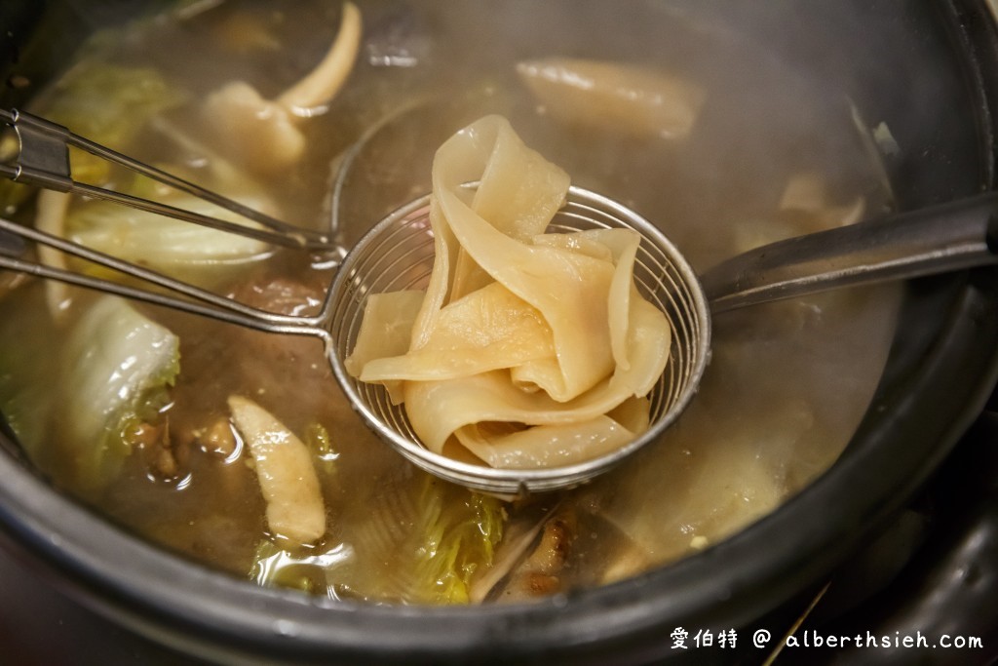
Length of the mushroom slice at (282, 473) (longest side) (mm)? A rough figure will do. 42 millimeters.
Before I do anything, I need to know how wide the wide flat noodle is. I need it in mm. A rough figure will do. 89 millimeters.
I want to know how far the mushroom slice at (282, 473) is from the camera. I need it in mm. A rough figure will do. 259 millimeters.
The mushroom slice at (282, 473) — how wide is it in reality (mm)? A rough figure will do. 15 millimeters.
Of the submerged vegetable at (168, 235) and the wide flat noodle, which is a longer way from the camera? The submerged vegetable.
